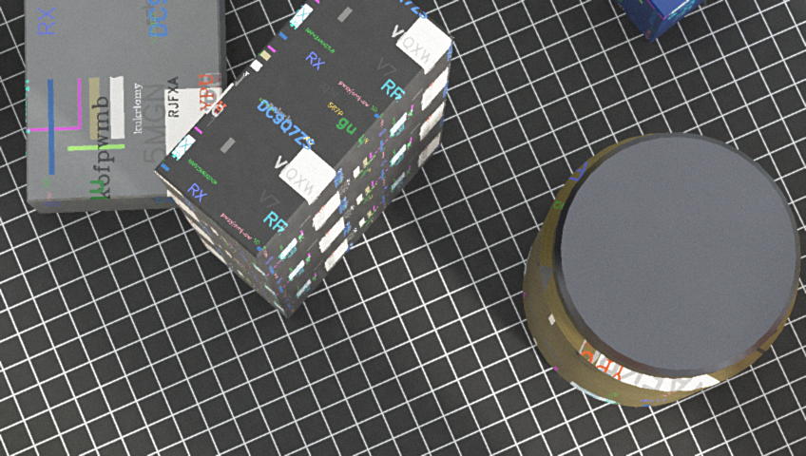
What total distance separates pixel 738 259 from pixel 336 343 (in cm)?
17.7

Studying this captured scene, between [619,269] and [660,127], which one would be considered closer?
[619,269]

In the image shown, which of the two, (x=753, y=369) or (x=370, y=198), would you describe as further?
(x=753, y=369)

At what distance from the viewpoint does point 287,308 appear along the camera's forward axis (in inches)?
28.71

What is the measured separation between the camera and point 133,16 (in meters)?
0.74

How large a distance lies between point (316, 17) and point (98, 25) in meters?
0.17

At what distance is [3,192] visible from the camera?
76.3 centimetres

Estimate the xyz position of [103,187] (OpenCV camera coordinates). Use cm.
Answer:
(-11.1, -1.5, 73.4)

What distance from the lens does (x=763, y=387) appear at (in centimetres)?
75.3

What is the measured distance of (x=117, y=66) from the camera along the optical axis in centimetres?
74.1

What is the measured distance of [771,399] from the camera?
752 mm

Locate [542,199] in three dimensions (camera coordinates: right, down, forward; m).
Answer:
(0.053, -0.011, 0.763)

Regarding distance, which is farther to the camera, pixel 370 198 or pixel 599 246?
pixel 370 198

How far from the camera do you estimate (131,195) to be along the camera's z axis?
2.407 ft

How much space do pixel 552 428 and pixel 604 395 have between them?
0.109ft

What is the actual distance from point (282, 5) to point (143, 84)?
69 millimetres

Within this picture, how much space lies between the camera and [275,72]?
592 mm
